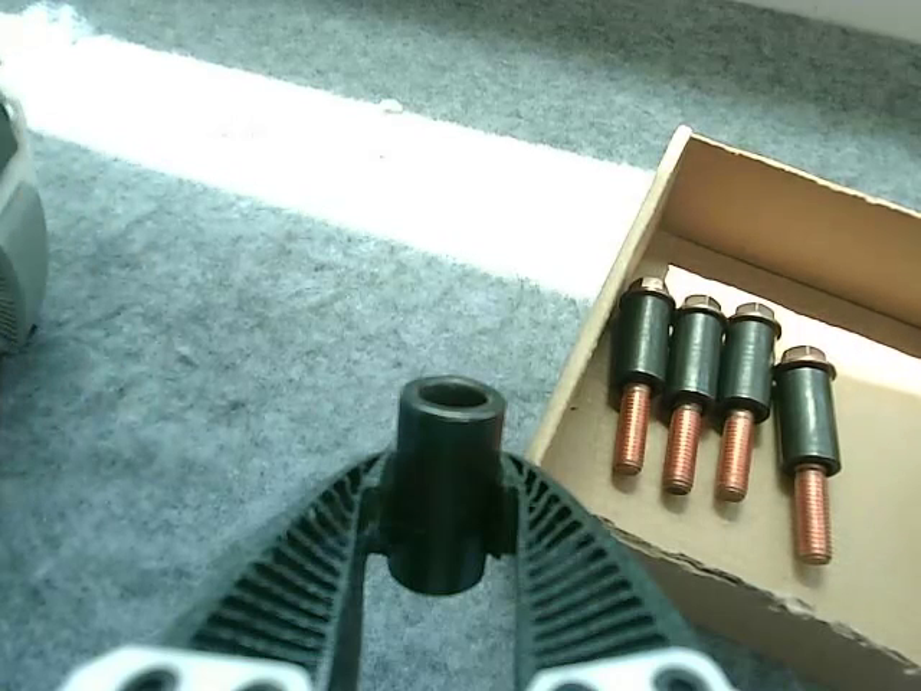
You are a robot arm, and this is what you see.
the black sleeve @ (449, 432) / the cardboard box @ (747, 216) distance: 19.7 centimetres.
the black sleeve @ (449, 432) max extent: 3.9 centimetres.
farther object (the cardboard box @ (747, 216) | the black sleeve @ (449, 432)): The cardboard box.
